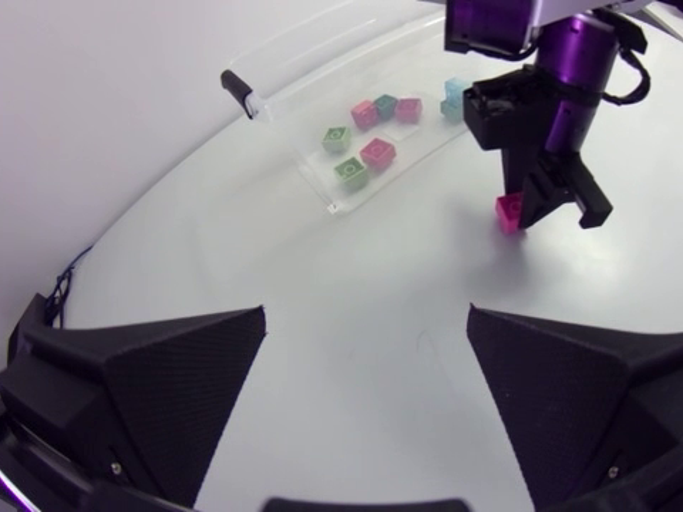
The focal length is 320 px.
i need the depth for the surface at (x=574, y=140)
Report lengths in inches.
6.9 in
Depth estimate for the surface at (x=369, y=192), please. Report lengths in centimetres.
37.1 cm
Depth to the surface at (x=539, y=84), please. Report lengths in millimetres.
166 mm
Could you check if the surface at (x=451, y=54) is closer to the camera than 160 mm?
no
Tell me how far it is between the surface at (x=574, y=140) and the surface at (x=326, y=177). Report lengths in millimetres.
235 mm
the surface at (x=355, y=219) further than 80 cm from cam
no
